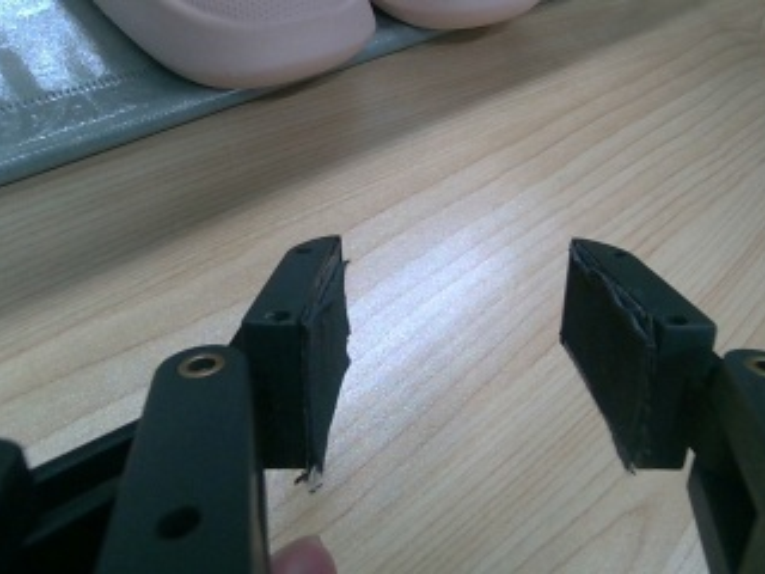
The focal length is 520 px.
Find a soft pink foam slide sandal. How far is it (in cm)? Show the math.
Pixel: (230, 41)
Opposite edges: (139, 44), (364, 44)
Apparent span = 364 - 139 = 225 px
Actual span ≈ 7.9 cm
Distance = focal length × actual span / apparent span = 520 × 7.9 / 225 = 18.3 cm
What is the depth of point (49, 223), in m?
0.159
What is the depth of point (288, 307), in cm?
8.3
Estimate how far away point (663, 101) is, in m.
0.274
